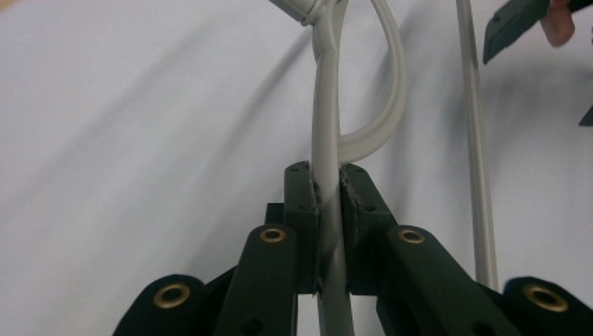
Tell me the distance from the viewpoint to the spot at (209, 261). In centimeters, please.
17.6 centimeters from the camera.
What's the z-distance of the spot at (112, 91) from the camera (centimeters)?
Looks like 23.2 centimeters.
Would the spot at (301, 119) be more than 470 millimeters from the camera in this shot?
nope
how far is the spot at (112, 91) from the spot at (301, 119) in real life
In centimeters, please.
Around 14.7 centimeters.
